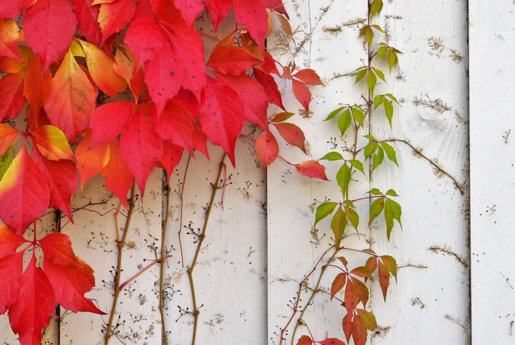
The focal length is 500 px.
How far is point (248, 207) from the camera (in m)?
0.662
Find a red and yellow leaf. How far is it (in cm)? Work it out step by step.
Location: (70, 99)
Endpoints: (70, 51), (71, 142)
Span in the image = √((71 − 70)² + (142 − 51)²) = 91 px
Actual span ≈ 9.2 cm
Distance = focal length × actual span / span in the image = 500 × 9.2 / 91 = 50.5 cm
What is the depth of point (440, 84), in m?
0.660
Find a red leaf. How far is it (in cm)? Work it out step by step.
Location: (141, 148)
Endpoints: (139, 108), (142, 196)
Span in the image = √((142 − 139)² + (196 − 108)²) = 88 px
Actual span ≈ 8.5 cm
Distance = focal length × actual span / span in the image = 500 × 8.5 / 88 = 48.3 cm
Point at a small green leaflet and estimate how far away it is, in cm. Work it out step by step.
Location: (338, 224)
Endpoints: (337, 242), (340, 205)
Span in the image = √((340 − 337)² + (242 − 205)²) = 37 px
Actual span ≈ 4.6 cm
Distance = focal length × actual span / span in the image = 500 × 4.6 / 37 = 62.2 cm
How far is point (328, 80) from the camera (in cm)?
65.4
